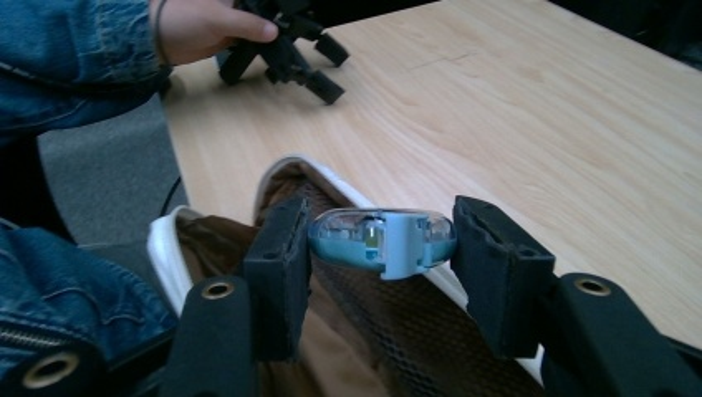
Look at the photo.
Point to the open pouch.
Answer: [206, 240]
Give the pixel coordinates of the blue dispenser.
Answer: [381, 240]
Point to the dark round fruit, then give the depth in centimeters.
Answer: I can't spot any dark round fruit.
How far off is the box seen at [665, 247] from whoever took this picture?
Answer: The camera can't see the box from here.
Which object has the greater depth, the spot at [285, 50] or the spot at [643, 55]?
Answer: The spot at [643, 55]
